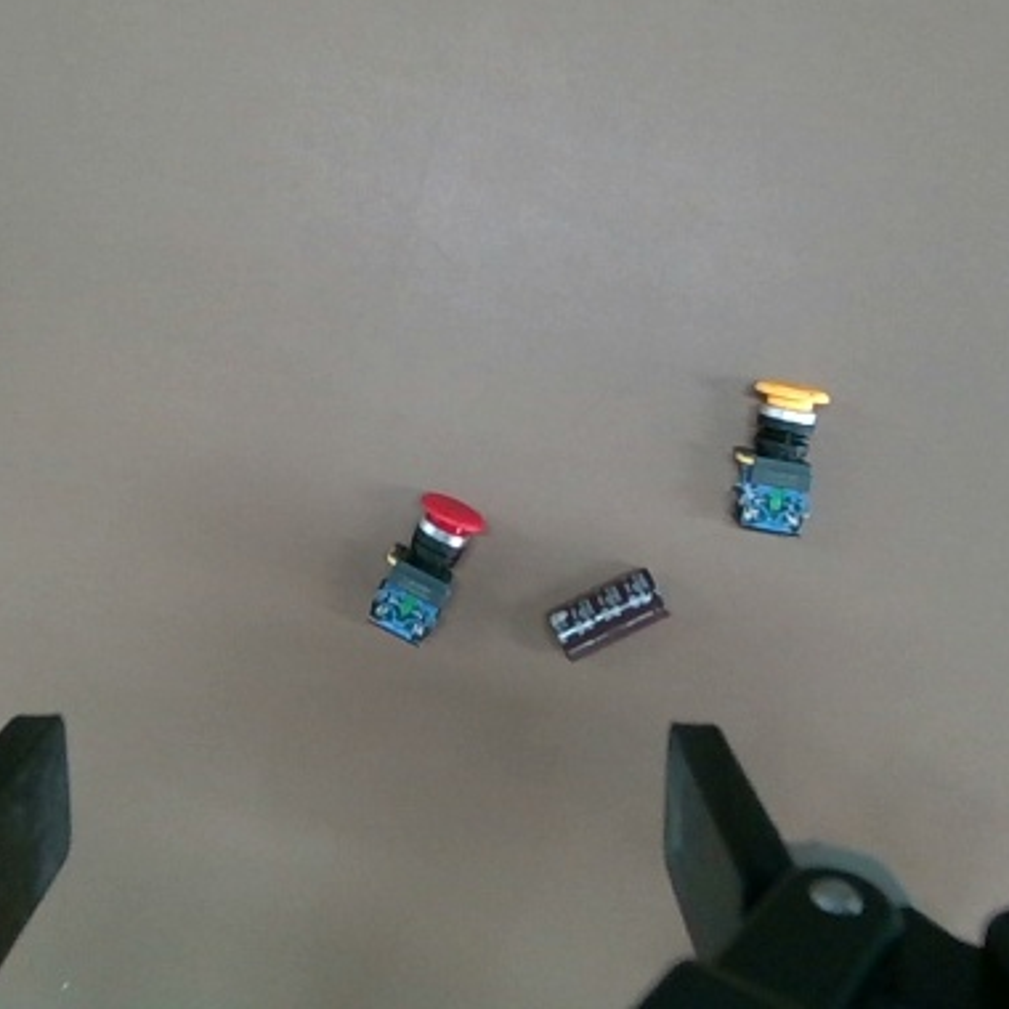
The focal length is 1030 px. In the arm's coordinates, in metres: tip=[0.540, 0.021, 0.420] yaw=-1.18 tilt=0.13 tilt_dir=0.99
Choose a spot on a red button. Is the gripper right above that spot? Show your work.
Red button: at (428, 561)
Going straight down, the gripper lands at: (475, 473)
Error right in the image ≈ -0.026 m
Error up in the image ≈ -0.047 m
Image right, in the arm's axes = (cos(yaw), sin(yaw)) = (cos(-1.18), sin(-1.18)) = (0.381, -0.925)
Image up, in the arm's axes = (-sin(yaw), cos(yaw)) = (0.925, 0.381)
Move = error right × image right + error up × image up = -0.026 × (0.381, -0.925) + (-0.047) × (0.925, 0.381) = (-0.053, 0.006) m
New position = tip + move = (0.540, 0.021) + (-0.053, 0.006) = (0.487, 0.027) m
Length of the move = √((-0.053)² + 0.006²) = 0.053 m
Lined up (within 0.02 m)? 0.053 ≥ 0.02, so no
